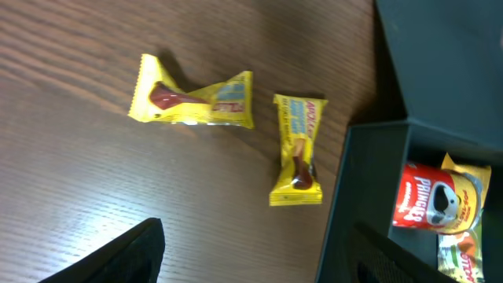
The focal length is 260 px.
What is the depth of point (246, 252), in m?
0.254
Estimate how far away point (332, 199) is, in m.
0.276
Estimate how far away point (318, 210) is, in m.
0.273
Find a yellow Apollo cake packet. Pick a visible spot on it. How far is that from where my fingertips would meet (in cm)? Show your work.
Where the fingertips would meet: at (250, 232), depth ~ 9.5 cm
Yellow Apollo cake packet: at (297, 188), depth ~ 23.2 cm
Forward = object depth - fingertip depth = 23.2 - 9.5 = 13.7 cm
Right of the fingertips ~ 4.1 cm
Down from the fingertips ~ 0.8 cm
Total distance = sqrt(forward**2 + right**2 + down**2) = sqrt(13.7**2 + 4.1**2 + 0.8**2) = 14.3 cm
